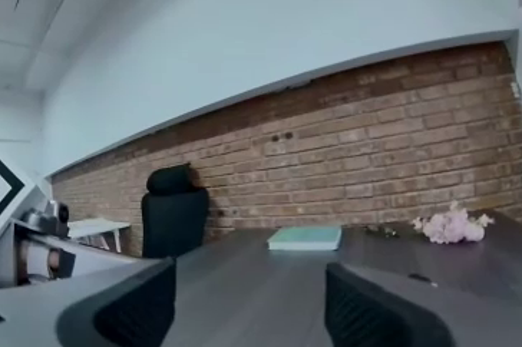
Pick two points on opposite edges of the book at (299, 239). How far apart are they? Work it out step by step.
Real size ≈ 25.6 cm
Edges: (268, 240), (340, 238)
Size in pixels = √((340 - 268)² + (240 - 238)²) = 72 px
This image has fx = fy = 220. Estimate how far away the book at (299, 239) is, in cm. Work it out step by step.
Depth = focal length · real size / size in pixels = 220 · 25.6 / 72 = 78.2 cm
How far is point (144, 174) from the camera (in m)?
1.548
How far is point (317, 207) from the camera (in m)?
0.932
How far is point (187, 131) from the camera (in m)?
1.330
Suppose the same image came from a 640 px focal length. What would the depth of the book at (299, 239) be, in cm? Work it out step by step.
Depth = focal length · real size / size in pixels = 640 · 25.6 / 72 = 227.6 cm
